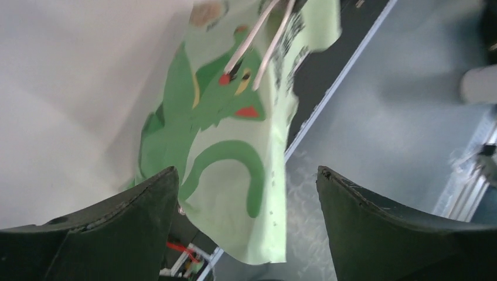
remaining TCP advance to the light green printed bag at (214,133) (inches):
1.6
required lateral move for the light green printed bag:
left
